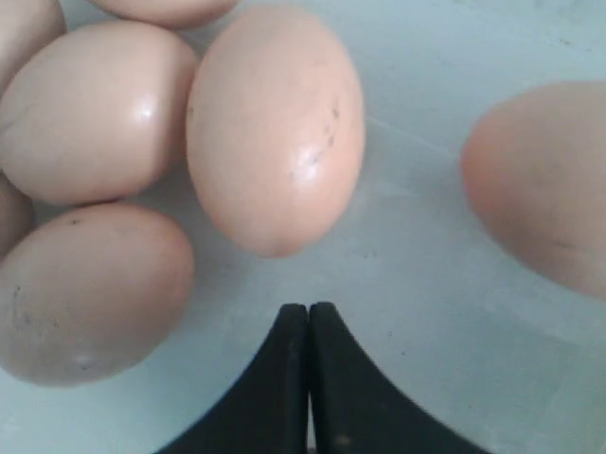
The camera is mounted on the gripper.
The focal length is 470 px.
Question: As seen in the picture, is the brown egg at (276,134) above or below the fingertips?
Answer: above

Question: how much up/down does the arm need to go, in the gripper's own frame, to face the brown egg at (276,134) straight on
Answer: 5.4 cm up

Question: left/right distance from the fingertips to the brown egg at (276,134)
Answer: 0.7 cm left

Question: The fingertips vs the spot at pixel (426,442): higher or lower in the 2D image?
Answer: higher

